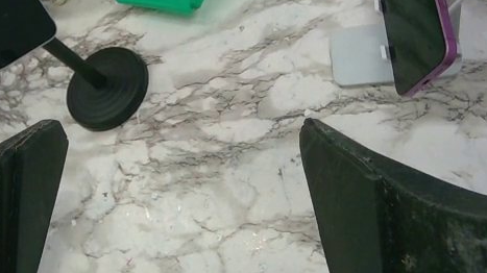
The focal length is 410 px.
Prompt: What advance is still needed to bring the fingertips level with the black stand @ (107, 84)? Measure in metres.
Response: Something like 0.234 m.

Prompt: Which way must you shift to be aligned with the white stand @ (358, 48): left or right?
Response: Right.

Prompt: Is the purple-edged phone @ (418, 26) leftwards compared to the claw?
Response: No.

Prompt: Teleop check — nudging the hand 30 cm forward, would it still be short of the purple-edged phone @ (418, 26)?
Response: No.

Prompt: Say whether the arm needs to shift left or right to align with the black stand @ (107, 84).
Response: Left, I think.

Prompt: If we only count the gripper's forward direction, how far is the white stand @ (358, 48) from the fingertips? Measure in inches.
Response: 8.0 in or so.

